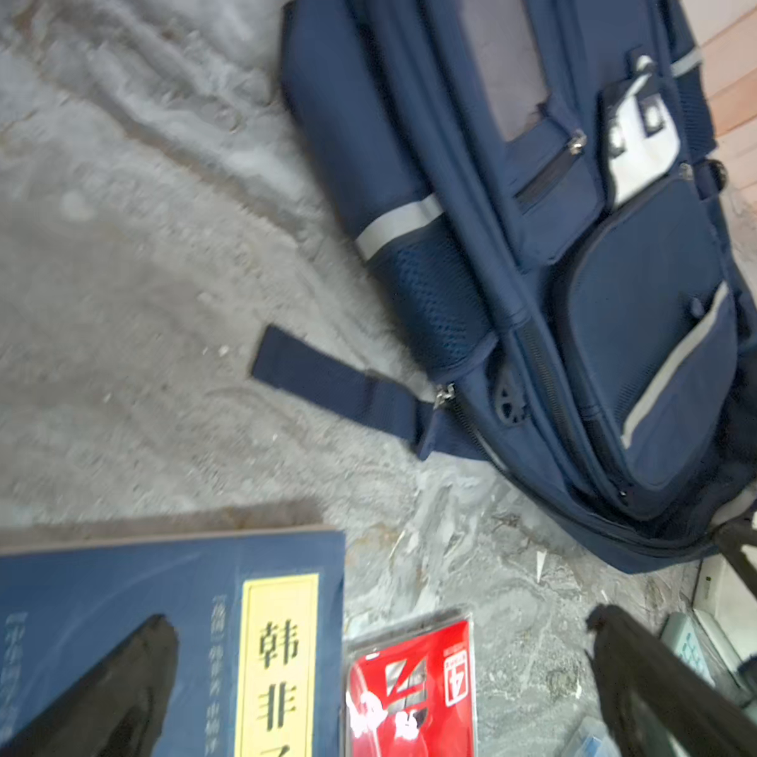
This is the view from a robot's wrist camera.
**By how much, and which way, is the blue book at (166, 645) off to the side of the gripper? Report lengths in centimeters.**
Left 4.5 centimeters

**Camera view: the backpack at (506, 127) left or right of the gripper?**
Right

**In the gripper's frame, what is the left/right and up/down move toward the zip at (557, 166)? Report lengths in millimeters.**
Right 103 millimeters, up 85 millimeters

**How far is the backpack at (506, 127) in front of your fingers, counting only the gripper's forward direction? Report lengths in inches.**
7.6 inches

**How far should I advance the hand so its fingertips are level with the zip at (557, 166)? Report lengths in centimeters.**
20.9 centimeters

